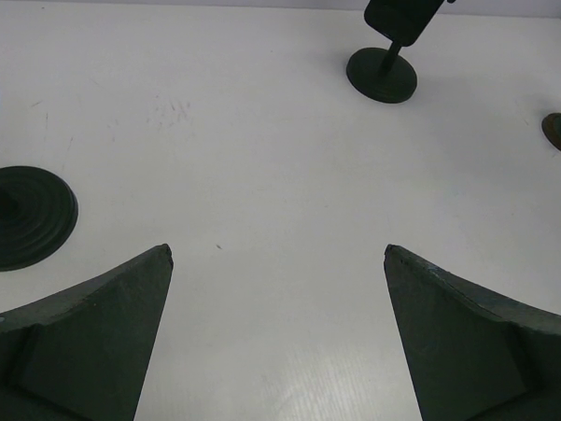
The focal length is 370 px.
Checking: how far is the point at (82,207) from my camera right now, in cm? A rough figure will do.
38 centimetres from the camera.
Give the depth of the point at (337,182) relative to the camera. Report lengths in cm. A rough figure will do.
It's roughly 46 centimetres from the lens.
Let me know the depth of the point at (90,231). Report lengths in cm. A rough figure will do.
Its depth is about 37 centimetres.
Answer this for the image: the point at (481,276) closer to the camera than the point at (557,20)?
yes
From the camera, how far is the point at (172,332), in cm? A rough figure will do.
The depth is 34 centimetres.
